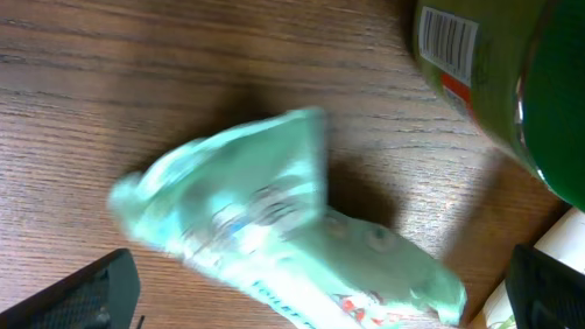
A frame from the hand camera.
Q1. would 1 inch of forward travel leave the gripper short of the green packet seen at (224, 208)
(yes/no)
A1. No

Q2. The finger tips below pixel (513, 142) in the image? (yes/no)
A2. Yes

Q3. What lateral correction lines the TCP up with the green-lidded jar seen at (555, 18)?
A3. Right 37 millimetres

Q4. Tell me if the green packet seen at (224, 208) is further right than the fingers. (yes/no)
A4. No

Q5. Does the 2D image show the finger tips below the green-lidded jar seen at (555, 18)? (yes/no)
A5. Yes

